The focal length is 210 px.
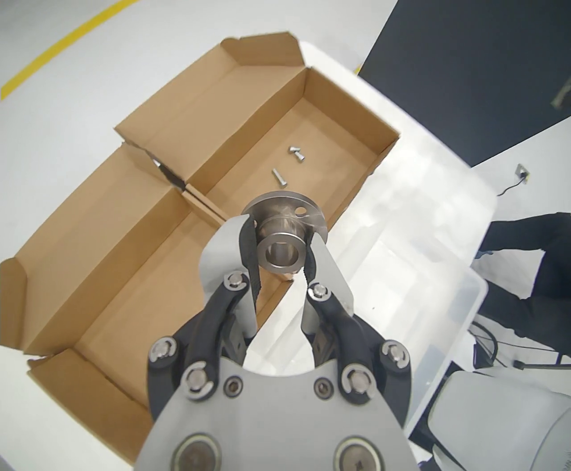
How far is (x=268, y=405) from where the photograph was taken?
0.055 meters

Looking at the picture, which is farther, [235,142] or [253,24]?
[253,24]

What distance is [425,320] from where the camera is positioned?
388mm

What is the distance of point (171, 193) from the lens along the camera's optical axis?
1.044 feet

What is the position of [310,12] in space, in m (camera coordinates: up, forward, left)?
(1.640, 1.442, -0.232)

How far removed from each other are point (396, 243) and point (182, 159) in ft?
1.365

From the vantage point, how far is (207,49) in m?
1.284

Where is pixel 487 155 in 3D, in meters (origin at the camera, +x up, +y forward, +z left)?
(0.384, 0.925, -0.976)

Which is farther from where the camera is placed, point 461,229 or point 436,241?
point 461,229

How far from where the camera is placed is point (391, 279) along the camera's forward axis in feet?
1.296

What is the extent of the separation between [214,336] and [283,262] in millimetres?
69

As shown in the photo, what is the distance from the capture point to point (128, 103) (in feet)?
3.792

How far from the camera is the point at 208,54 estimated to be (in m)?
0.469

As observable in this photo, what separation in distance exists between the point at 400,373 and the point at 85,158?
1.539 meters

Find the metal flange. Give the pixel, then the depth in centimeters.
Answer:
[291, 210], 12.5 centimeters

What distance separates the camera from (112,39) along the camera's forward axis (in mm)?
1209

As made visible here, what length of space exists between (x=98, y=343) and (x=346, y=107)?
59.1cm

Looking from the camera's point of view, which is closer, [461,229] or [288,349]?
[288,349]
